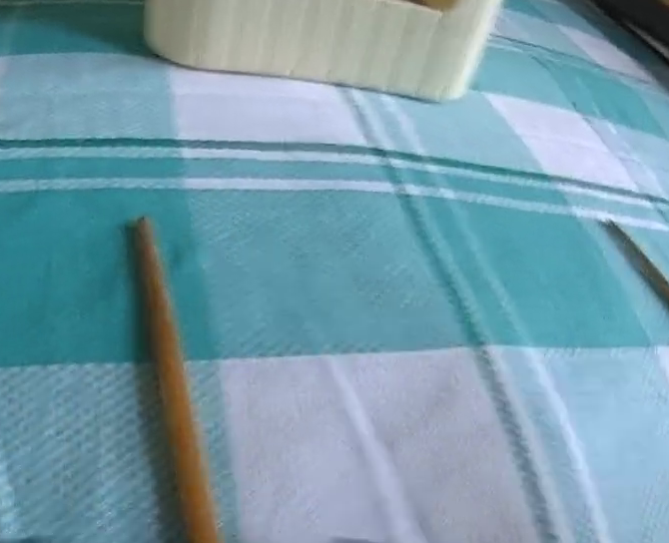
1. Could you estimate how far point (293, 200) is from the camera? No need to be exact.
8 inches
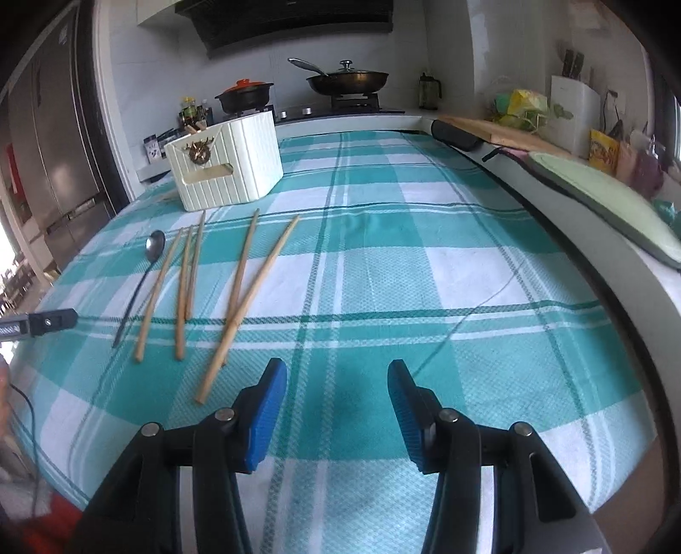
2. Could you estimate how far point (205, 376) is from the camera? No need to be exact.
6 inches
